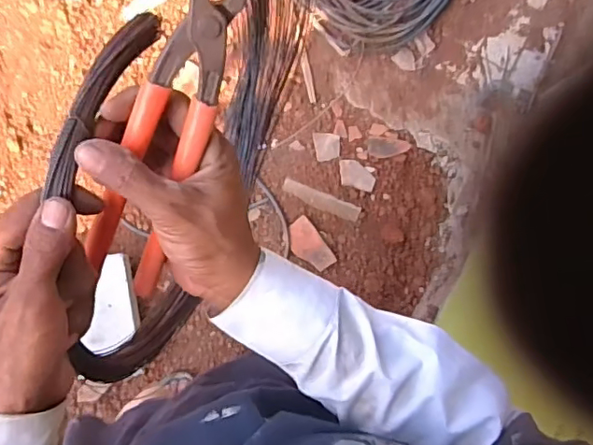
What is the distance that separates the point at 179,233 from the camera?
0.335m

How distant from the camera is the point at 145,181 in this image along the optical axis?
1.062 ft

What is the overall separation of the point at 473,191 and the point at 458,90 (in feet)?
0.948

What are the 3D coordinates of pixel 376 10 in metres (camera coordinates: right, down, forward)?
(0.221, -0.572, 1.531)

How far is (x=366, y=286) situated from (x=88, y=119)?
1.258 metres

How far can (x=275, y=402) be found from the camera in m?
0.418

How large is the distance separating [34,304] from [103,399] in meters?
1.257

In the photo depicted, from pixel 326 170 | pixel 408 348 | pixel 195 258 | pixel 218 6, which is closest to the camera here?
pixel 218 6

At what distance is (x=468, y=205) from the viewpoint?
5.178ft

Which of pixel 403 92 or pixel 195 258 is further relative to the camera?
pixel 403 92

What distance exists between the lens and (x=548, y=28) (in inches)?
63.41

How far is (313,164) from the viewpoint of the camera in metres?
1.561

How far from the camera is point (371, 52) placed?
1564mm

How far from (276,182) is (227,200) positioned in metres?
1.212

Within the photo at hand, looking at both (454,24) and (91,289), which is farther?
(454,24)

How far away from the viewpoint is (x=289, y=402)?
0.421 metres

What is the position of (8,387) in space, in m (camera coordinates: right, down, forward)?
(-0.155, 0.090, 0.302)

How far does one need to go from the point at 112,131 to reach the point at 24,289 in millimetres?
105

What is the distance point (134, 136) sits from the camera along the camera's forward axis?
33.6 centimetres

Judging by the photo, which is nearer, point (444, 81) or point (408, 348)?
point (408, 348)

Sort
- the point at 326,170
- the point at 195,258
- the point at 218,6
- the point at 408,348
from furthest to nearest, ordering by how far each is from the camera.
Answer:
the point at 326,170 > the point at 408,348 > the point at 195,258 > the point at 218,6

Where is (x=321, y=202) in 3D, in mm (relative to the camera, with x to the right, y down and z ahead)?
(72, -53, 1534)
